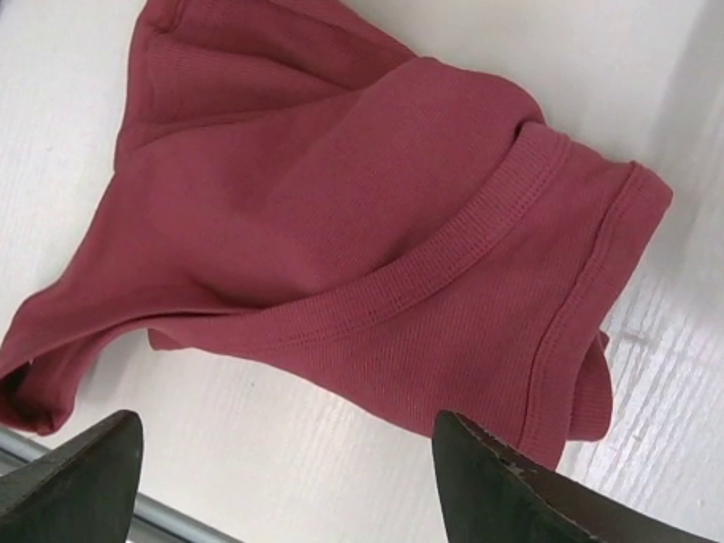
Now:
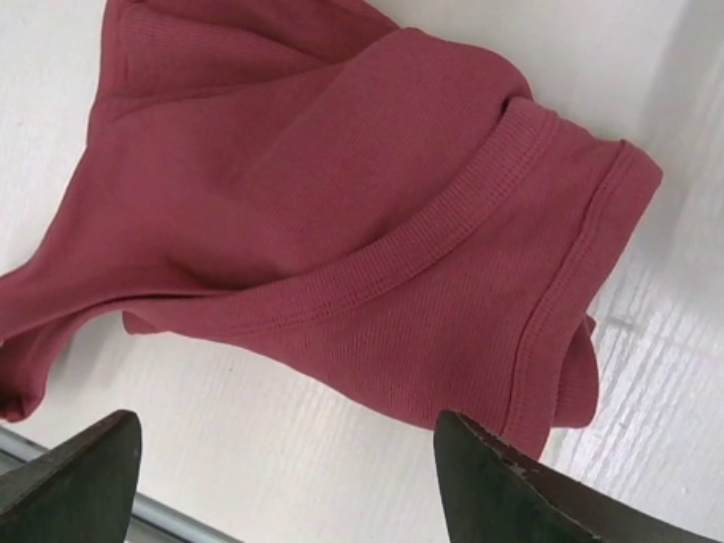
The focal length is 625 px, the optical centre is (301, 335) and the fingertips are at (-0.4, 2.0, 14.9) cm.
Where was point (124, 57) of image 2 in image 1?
[150, 85]
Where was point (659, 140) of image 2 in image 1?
[669, 161]
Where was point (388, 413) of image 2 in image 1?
[407, 427]
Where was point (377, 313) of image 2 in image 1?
[395, 330]
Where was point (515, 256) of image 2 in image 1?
[529, 275]
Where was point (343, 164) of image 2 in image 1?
[362, 187]
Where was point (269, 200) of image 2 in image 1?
[290, 222]
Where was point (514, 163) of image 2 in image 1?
[528, 186]
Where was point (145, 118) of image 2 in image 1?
[171, 143]
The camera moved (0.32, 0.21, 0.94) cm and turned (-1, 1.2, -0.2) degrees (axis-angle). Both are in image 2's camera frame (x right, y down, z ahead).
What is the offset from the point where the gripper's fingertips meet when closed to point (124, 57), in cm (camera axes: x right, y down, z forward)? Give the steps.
Same point in image 1: (150, 85)
Lens distortion: small
Without the rotation = (150, 85) rotated by (1, -1.2, 0.2) degrees = (136, 70)
Parallax in y = 70 - 57 = 13 px
Pixels from centre = 70 - 335 = -265 px
Depth = (focal length * move down - pixels from centre * move ahead) / parallax = (625 * 0.21 - (-265) * 0.94) / 13 = (131.25 - (-249.1)) / 13 = 380.35 / 13 = 29.3 cm
Right of the camera ≈ -8.4 cm
Down from the camera ≈ -13.1 cm
From the fingertips = (right, down, depth) - fingertips = (-8.4, -13.1, 29.3) - (-0.4, 2.0, 14.9) = (-8.0, -15.1, 14.4) cm
Is that point where the fingertips would close? no
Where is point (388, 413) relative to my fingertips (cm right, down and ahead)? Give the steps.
Same point in image 1: (407, 427)
Lens distortion: small
Without the rotation = (407, 427) rotated by (1, -1.2, 0.2) degrees = (393, 416)
Parallax in x = 393 - 388 = 5 px, too small to triangulate
Depth ≈ 24.1 cm
Right of the camera = (x - centre x) * depth / focal length = (388 - 301) * 24.1 / 625 = 3.4 cm
Down from the camera = (y - centre y) * depth / focal length = (413 - 335) * 24.1 / 625 = 3.0 cm
From the fingertips = (right, down, depth) - fingertips = (3.4, 3.0, 24.1) - (-0.4, 2.0, 14.9) = (3.8, 1.0, 9.2) cm
Is that point where the fingertips would close? no
